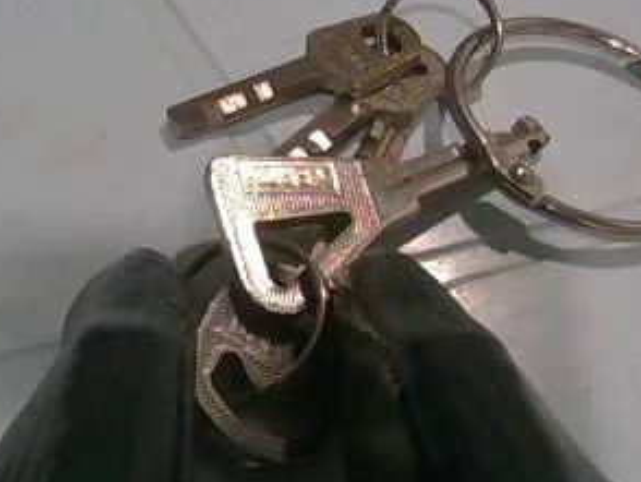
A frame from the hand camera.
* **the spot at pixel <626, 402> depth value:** 109 mm.
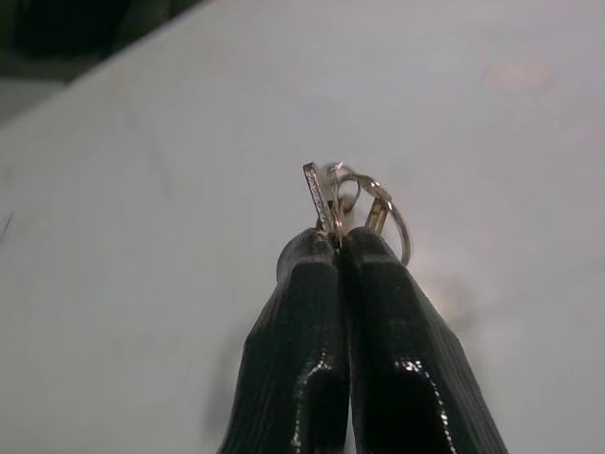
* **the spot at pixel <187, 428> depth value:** 133 mm.
